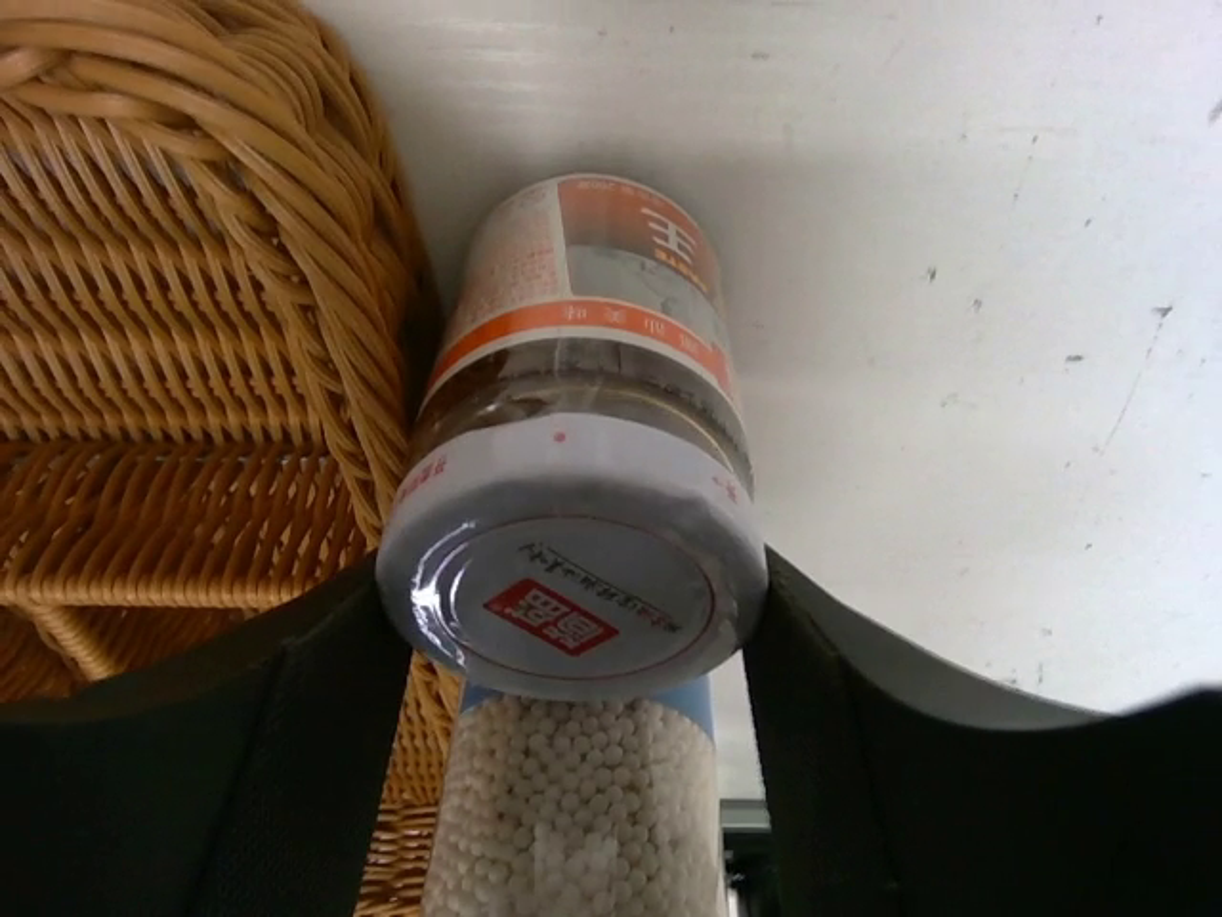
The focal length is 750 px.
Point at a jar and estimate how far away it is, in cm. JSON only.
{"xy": [569, 554], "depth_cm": 11.0}
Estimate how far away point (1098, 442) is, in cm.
22.0
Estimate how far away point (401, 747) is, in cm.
35.0
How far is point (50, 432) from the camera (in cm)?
21.3
